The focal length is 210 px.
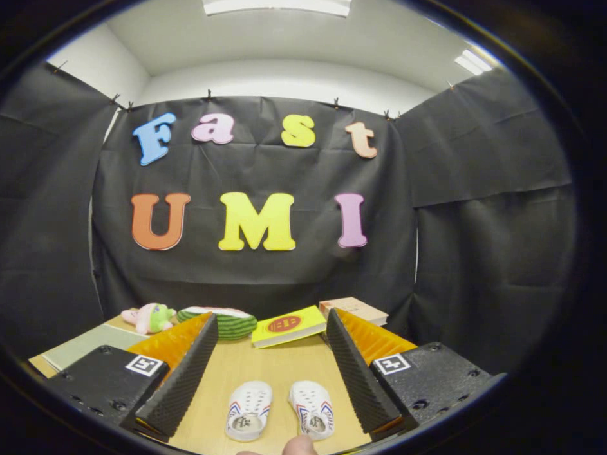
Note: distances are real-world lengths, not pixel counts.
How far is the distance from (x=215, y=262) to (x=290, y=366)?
0.591 m

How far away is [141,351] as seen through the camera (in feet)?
0.199

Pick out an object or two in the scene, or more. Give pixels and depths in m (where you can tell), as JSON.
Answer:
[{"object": "watermelon-slice plush", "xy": [222, 320], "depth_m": 0.583}, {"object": "pale green mat", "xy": [84, 345]}, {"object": "yellow book", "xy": [289, 325], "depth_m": 0.649}, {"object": "tan box-like book", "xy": [354, 308], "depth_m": 0.732}]

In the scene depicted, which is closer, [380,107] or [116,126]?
[116,126]

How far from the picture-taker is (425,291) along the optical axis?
3.053 ft

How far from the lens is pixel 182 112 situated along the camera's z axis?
2.766ft

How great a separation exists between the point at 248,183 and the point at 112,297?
3.300 feet

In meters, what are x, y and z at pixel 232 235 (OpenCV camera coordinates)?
(-0.307, 0.039, 0.869)

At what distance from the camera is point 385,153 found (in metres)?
1.041

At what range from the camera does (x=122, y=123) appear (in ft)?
2.328

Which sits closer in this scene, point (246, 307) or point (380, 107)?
point (246, 307)

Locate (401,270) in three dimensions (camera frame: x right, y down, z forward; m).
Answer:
(0.543, 0.260, 1.012)

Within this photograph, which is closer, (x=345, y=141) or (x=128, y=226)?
(x=128, y=226)

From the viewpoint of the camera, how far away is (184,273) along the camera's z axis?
0.791 m

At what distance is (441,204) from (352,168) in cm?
51.8

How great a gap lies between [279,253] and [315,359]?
542 millimetres

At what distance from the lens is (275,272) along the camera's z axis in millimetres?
897

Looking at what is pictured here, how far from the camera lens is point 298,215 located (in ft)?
3.122
